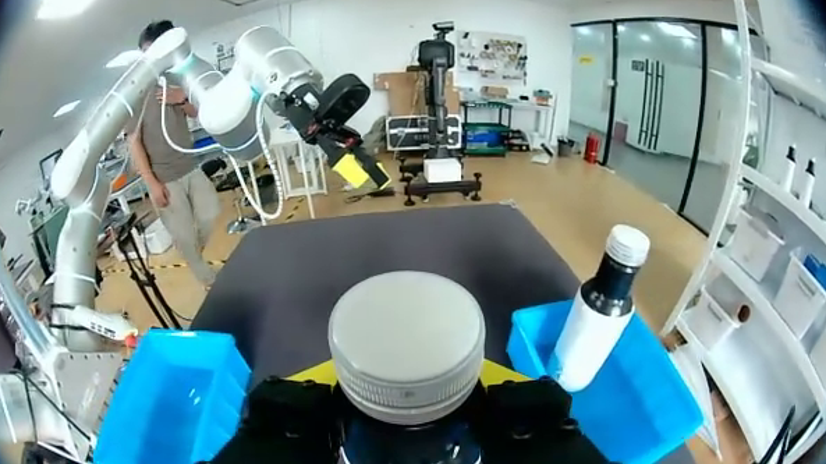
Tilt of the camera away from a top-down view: 61 deg
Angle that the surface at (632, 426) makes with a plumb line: 88 deg
